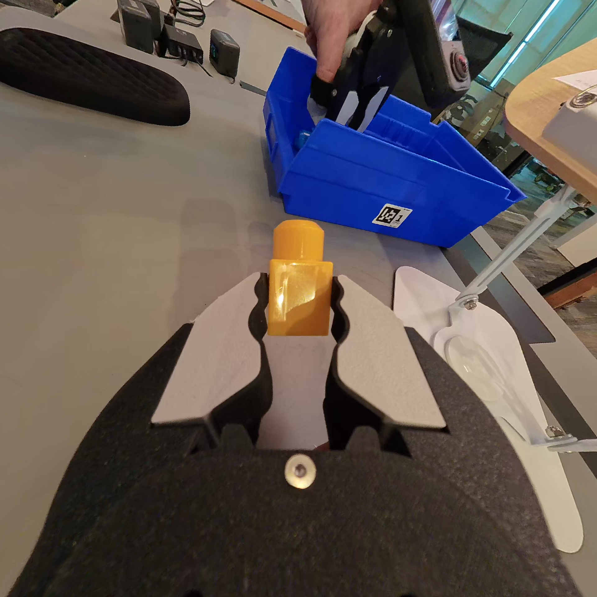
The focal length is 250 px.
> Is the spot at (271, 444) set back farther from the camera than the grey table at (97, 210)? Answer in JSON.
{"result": false}
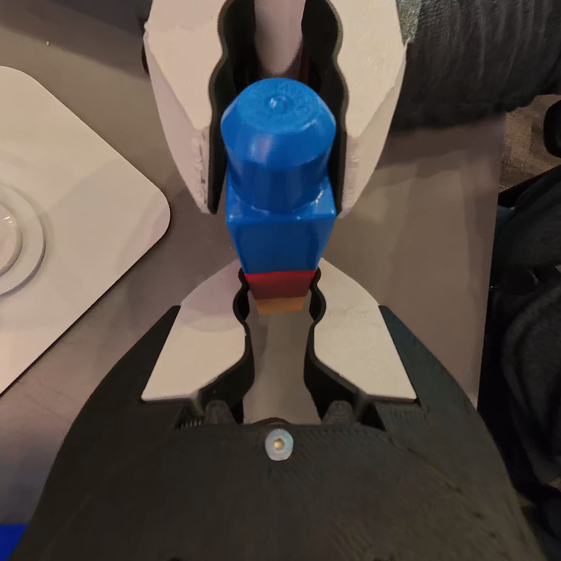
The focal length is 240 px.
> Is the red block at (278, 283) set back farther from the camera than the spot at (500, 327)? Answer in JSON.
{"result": false}
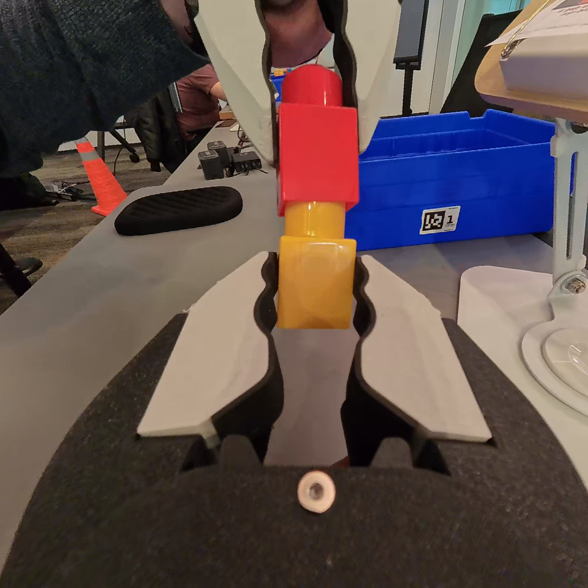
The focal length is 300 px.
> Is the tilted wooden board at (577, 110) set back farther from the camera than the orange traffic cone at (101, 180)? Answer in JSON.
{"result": false}
